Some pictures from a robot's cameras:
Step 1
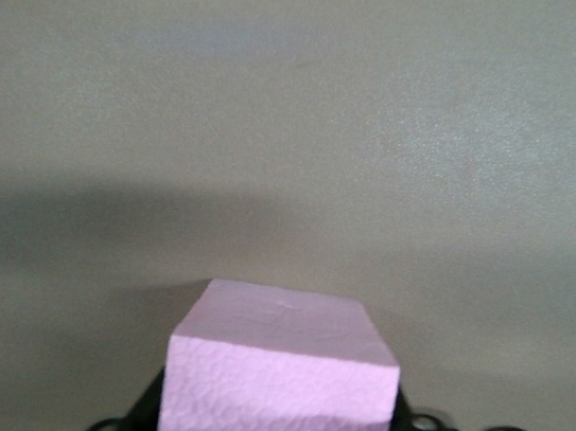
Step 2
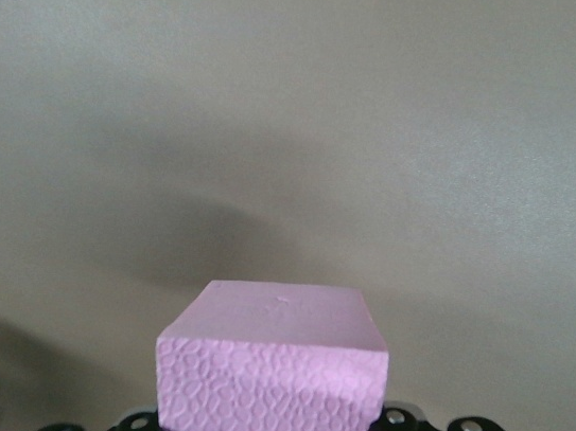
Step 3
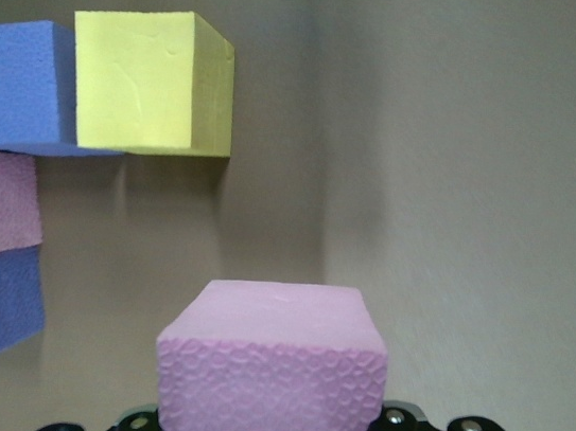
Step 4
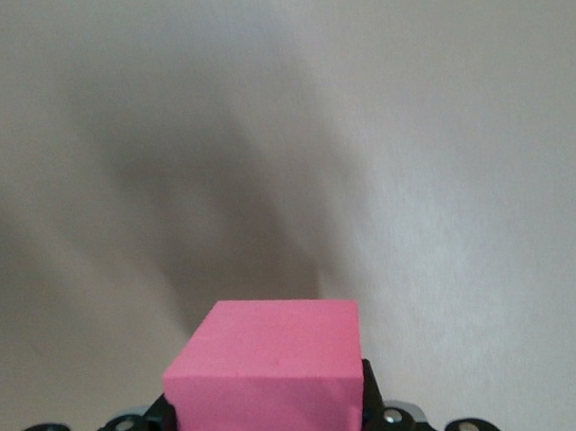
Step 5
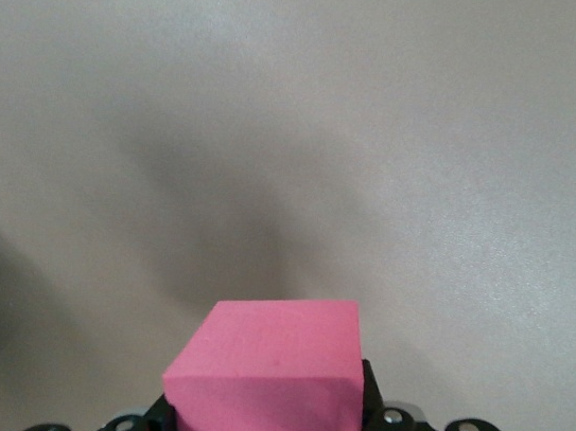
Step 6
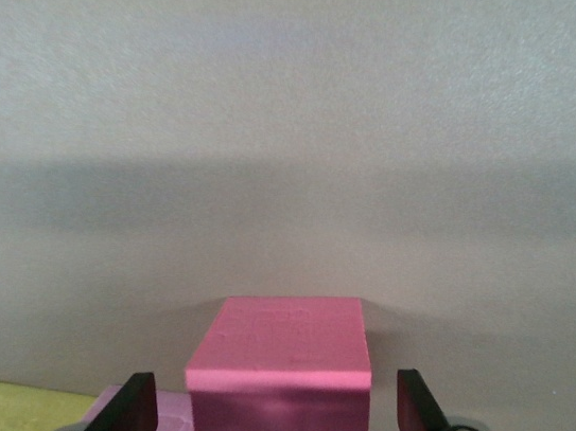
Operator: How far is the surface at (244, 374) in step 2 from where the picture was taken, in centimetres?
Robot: 10.7
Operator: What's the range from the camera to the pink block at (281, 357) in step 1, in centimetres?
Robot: 10.0
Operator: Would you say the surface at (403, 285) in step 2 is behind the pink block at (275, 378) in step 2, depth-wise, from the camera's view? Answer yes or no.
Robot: yes
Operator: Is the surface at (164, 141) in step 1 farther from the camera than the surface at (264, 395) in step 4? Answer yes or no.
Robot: yes
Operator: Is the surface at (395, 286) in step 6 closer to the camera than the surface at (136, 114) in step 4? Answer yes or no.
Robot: yes
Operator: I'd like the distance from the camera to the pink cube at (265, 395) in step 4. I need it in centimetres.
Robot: 11.1
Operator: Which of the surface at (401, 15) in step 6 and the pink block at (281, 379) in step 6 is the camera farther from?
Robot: surface at (401, 15) in step 6
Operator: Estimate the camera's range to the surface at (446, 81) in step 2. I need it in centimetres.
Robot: 26.4
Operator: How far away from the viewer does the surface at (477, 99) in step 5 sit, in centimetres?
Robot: 23.8
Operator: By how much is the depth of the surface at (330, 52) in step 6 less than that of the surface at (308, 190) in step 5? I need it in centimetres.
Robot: 9.5
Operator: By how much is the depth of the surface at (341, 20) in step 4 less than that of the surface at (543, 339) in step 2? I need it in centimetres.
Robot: 7.3
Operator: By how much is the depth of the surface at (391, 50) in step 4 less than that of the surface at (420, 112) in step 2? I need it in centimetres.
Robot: 6.5
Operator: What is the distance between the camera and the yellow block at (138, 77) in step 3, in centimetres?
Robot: 19.8
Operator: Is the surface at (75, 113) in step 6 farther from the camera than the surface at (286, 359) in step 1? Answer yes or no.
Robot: yes
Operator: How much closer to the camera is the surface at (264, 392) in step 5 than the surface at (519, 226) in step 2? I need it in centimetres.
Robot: 15.9
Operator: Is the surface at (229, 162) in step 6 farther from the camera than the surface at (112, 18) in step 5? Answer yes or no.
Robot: no
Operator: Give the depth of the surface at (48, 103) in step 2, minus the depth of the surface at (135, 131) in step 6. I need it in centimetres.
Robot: 12.4
